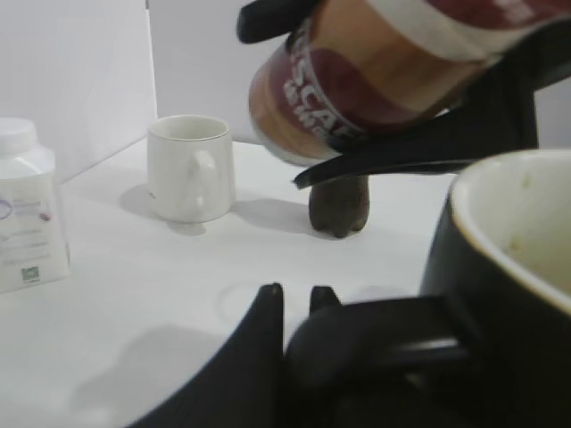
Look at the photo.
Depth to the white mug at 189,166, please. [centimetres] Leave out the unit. 40.8
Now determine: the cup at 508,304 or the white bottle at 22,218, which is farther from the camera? white bottle
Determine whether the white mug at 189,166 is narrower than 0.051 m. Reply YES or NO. NO
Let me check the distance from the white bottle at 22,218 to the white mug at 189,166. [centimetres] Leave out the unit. 14.3
